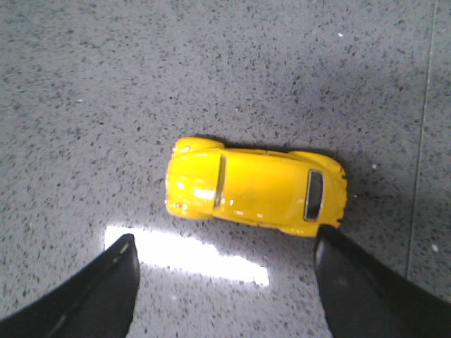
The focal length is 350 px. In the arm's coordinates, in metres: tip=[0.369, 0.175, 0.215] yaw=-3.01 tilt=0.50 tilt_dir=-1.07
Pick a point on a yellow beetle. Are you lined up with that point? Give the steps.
Yellow beetle: at (292, 191)
Going straight down, the gripper lands at: (262, 229)
Gap right in the image ≈ 0.019 m
Gap up in the image ≈ 0.022 m
Image right, in the arm's axes = (cos(yaw), sin(yaw)) = (cos(-3.01), sin(-3.01)) = (-0.991, -0.131)
Image up, in the arm's axes = (-sin(yaw), cos(yaw)) = (0.131, -0.991)
Move = gap right · image right + gap up · image up = 0.019 · (-0.991, -0.131) + 0.022 · (0.131, -0.991) = (-0.016, -0.024) m
Target = tip + move = (0.369, 0.175) + (-0.016, -0.024) = (0.353, 0.151) m
Distance to move = √((-0.016)² + (-0.024)²) = 0.029 m
Lined up (within 0.02 m)? 0.029 ≥ 0.02, so no
